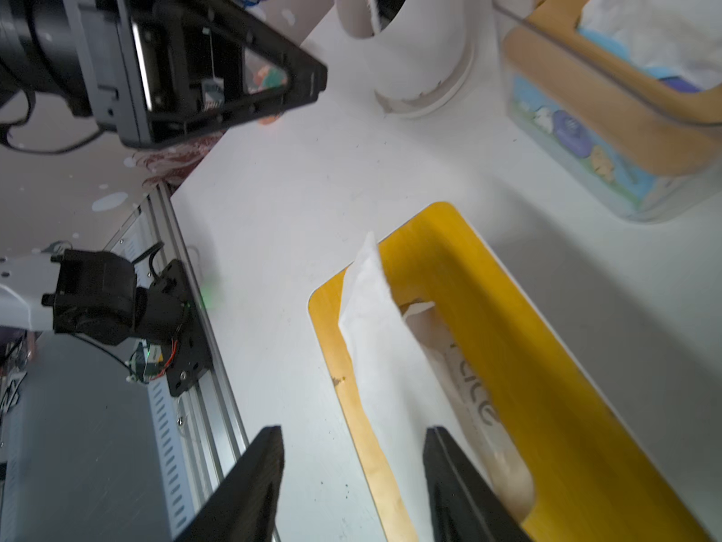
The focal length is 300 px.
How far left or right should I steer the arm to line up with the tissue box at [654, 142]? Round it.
About 7 inches right, I think.
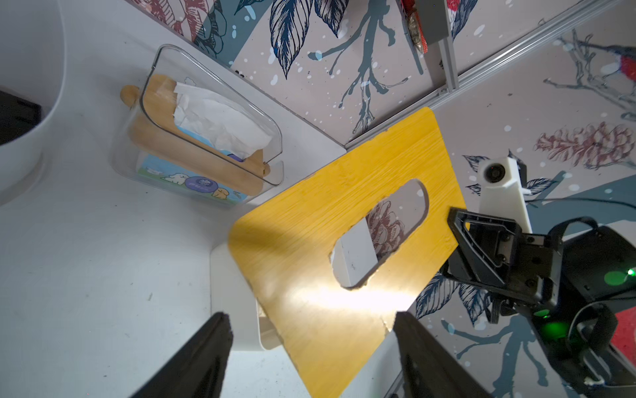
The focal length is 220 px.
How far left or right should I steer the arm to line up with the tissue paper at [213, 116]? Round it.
About 5 inches left, I think.
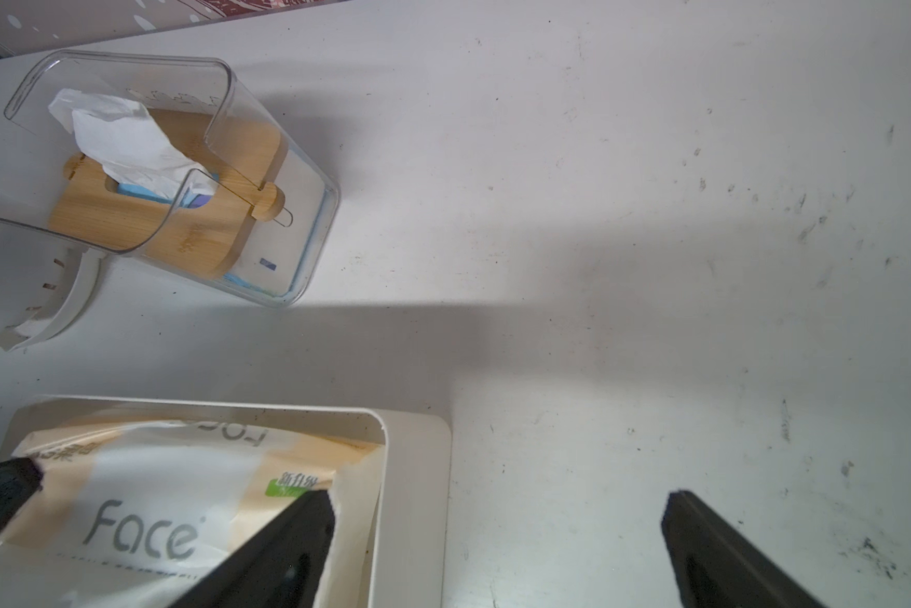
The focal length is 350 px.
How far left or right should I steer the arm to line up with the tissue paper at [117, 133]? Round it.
About 8 inches left, I think.
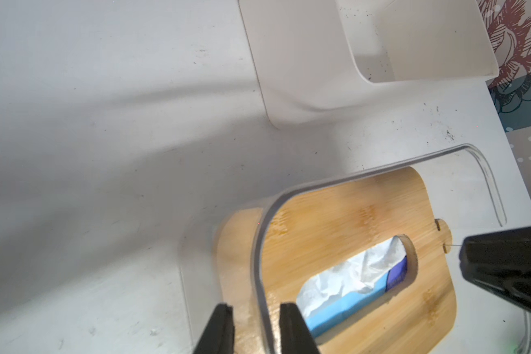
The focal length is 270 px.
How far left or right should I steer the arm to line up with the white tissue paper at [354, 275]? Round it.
About 2 inches right, I think.
